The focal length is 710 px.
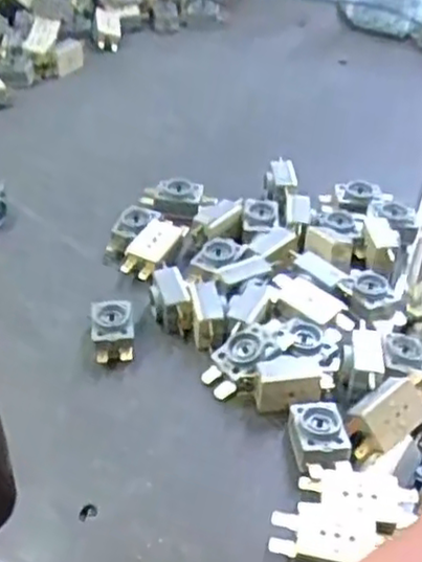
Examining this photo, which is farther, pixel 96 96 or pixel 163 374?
pixel 96 96

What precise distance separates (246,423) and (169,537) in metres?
0.09

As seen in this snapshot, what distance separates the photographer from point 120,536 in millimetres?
357

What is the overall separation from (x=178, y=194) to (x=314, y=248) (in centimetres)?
11.8

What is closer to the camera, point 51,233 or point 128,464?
point 128,464

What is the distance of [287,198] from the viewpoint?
1.827 feet

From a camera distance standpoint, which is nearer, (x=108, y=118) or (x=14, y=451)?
(x=14, y=451)

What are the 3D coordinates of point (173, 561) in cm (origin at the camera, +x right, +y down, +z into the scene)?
(-1.9, 14.0, 34.6)

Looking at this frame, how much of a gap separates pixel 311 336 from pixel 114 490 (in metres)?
0.15

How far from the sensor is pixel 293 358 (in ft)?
1.39

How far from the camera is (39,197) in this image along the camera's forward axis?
588 mm

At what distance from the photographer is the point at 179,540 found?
0.35 metres

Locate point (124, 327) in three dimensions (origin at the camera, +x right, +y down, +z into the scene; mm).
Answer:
(-55, 29, 449)

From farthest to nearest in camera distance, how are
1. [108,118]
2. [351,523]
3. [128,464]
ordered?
[108,118] → [128,464] → [351,523]

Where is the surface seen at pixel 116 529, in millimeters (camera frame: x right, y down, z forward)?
(-49, 129, 360)

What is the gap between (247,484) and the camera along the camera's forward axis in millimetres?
384

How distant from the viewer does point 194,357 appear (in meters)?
0.46

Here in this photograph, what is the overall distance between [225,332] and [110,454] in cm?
10.9

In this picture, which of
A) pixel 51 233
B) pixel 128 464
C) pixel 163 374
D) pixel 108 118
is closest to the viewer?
pixel 128 464

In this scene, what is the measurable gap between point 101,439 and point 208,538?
3.48 inches

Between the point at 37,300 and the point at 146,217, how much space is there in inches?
4.08

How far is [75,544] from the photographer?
1.161 feet

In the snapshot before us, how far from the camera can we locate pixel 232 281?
1.562ft
